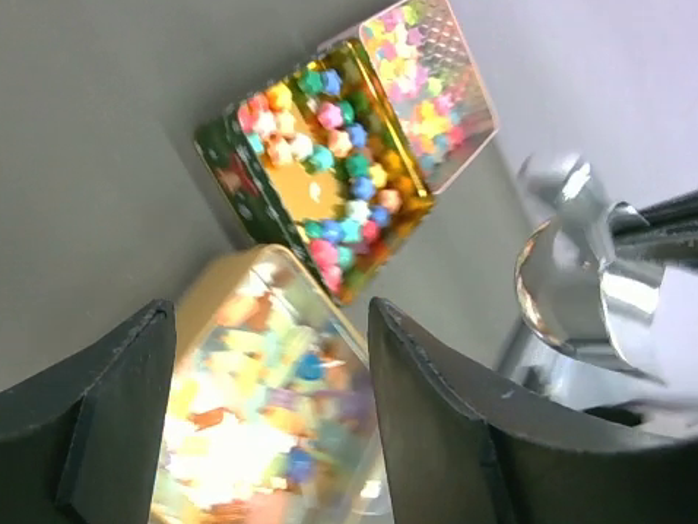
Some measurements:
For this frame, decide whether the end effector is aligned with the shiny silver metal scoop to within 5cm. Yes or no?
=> no
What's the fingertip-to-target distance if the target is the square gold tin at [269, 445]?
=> 30.4cm
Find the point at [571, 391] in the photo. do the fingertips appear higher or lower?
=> higher
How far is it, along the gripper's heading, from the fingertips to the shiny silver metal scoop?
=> 2.5cm
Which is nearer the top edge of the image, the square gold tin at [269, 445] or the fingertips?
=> the fingertips
